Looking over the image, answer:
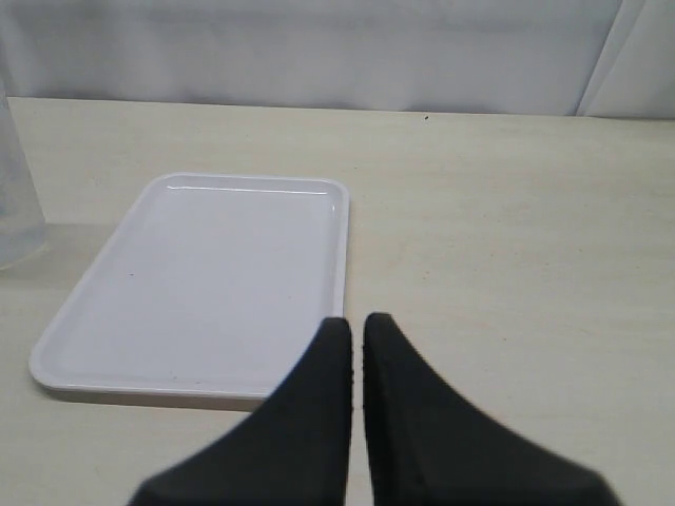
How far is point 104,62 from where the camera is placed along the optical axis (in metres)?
0.71

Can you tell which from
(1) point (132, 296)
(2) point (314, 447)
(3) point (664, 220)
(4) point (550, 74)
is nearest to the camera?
(2) point (314, 447)

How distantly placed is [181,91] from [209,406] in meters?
0.52

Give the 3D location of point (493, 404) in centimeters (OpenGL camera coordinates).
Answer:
(10.0, -11.1, -33.4)

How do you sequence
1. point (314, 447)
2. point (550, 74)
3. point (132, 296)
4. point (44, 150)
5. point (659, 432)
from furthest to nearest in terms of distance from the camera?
point (550, 74) > point (44, 150) > point (132, 296) > point (659, 432) > point (314, 447)

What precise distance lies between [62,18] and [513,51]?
57.7cm

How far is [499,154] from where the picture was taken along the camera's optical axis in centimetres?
62.8

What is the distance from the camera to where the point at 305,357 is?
0.306 feet

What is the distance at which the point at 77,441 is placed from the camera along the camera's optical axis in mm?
304

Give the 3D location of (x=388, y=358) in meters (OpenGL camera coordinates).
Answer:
(0.009, -0.023, -0.092)

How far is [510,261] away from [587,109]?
0.37 metres

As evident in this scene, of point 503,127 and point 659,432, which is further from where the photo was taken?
point 503,127

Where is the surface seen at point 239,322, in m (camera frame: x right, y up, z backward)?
(-0.071, -0.067, -0.383)

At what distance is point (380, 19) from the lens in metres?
0.65

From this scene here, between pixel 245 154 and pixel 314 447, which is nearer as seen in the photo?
pixel 314 447

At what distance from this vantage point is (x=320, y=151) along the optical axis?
2.030 feet

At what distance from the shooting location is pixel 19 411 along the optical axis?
318 mm

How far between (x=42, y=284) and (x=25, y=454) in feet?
0.50

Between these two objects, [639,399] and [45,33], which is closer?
[639,399]

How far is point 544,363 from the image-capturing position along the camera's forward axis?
0.36 m

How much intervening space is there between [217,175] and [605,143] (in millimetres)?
480

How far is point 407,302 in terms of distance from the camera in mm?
409

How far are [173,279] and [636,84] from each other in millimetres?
629
